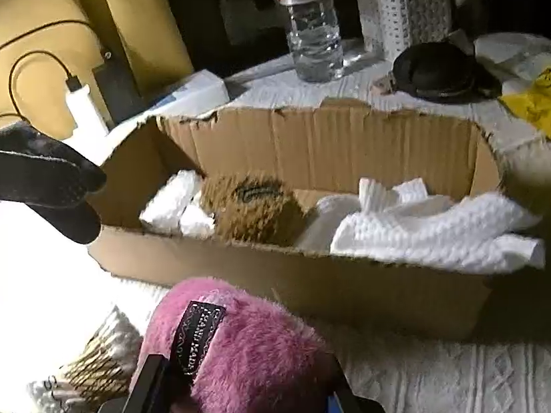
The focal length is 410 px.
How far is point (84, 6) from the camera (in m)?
0.38
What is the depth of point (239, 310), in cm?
11.9
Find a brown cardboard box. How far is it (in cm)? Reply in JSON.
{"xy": [312, 139], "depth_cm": 28.4}
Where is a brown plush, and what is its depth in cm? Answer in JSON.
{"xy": [256, 209], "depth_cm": 22.3}
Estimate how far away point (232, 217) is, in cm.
22.9
